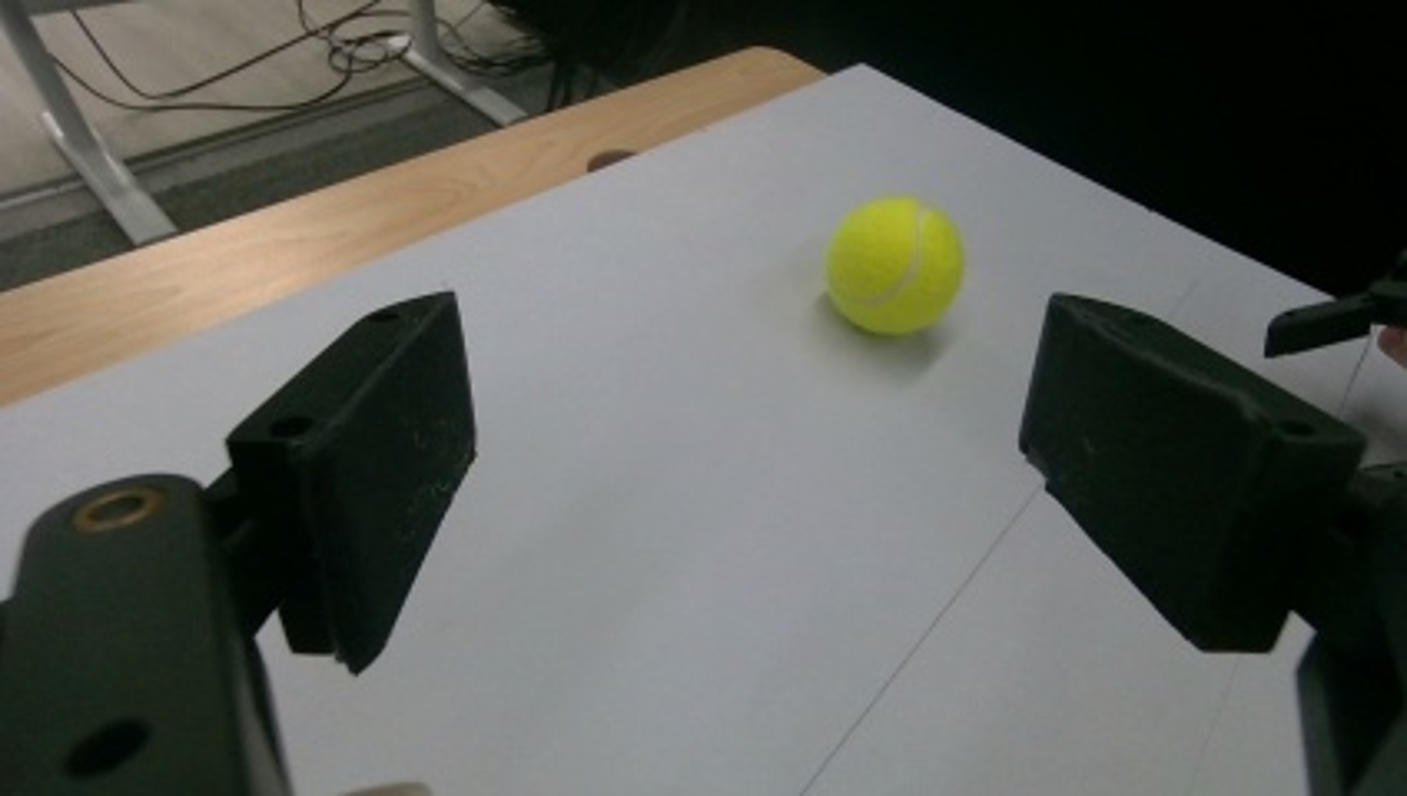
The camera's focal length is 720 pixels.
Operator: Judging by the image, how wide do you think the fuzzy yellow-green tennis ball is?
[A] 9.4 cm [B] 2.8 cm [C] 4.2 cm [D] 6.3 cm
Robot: [D]
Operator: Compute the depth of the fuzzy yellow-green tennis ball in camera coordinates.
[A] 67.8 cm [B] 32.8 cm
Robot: [B]
